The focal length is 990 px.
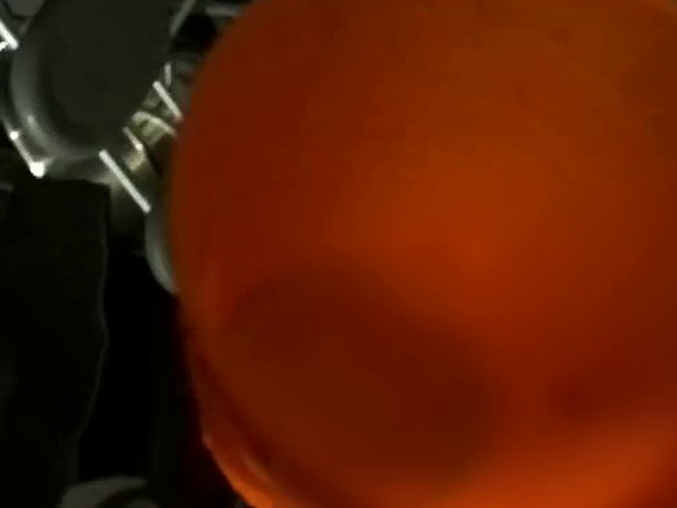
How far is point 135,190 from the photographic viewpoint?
354mm

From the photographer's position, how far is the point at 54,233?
387 millimetres

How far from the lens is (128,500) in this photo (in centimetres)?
11.9

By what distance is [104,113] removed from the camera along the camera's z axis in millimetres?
252

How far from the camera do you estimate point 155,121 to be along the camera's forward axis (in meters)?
0.355

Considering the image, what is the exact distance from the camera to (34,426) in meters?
0.401

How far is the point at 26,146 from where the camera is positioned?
0.242 meters

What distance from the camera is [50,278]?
0.393 m

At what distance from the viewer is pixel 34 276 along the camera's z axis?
16.00 inches
